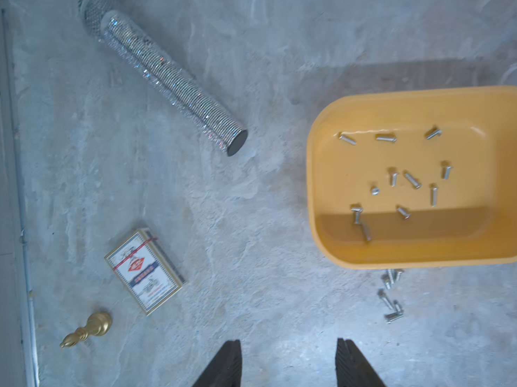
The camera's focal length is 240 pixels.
(1) Which side would I find the yellow box at (489, 222) on relative to my fingers, left or right?
Solution: right
(2) Tool tip moves 8 cm along its heading. Still short of the yellow box at (489, 222) afterwards?
Solution: yes
(3) Project the fingertip-to-screw at (412, 180) vector onto the approach axis: how long is it, in centimeters?
Solution: 20.8 cm
(4) Compared with the jaws, is the screw at (412, 180) on the left or the right?
Solution: right
